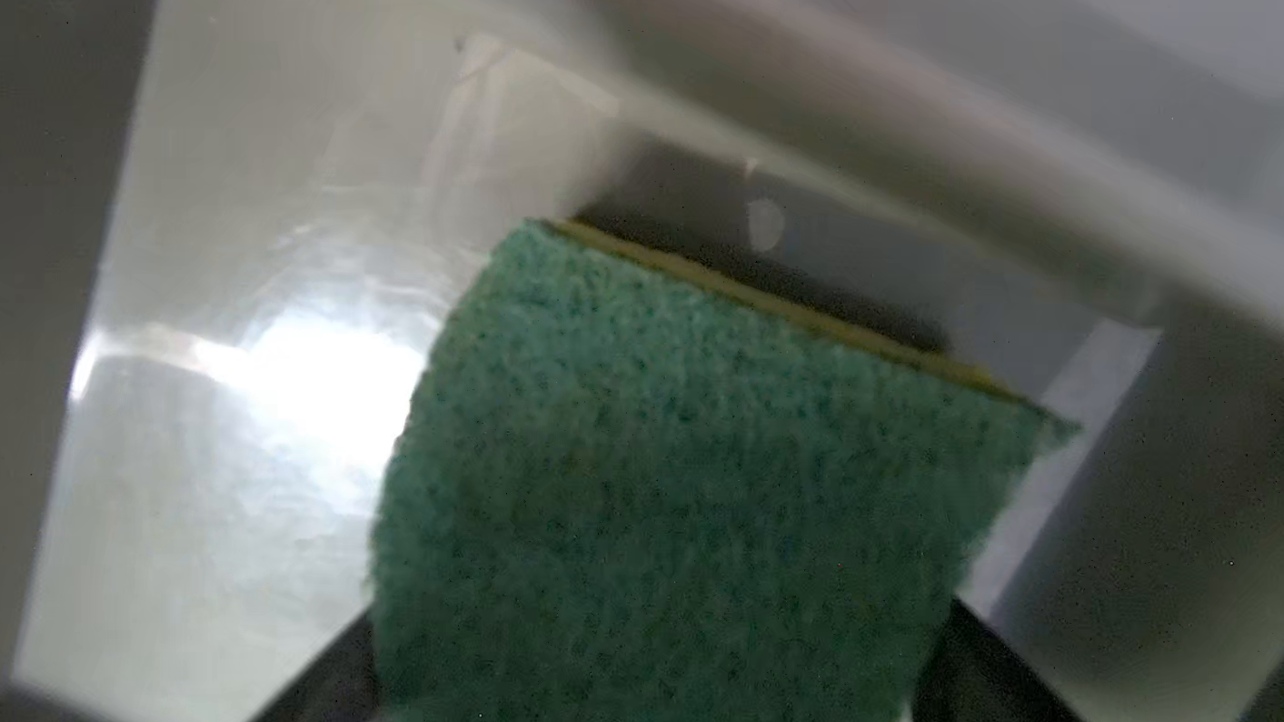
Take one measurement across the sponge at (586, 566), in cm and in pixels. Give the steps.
Actual size ≈ 6.4 cm
Edges: (380, 495), (917, 681)
Apparent size = √((917 − 380)² + (681 − 495)²) = 568 px
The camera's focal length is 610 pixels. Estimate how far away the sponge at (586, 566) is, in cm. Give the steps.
Depth = focal length × actual size / apparent size = 610 × 6.4 / 568 = 6.9 cm
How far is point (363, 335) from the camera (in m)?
0.089
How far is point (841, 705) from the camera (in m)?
0.071
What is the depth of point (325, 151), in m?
0.084
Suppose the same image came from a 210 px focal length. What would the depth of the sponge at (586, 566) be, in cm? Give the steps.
Depth = focal length × actual size / apparent size = 210 × 6.4 / 568 = 2.4 cm
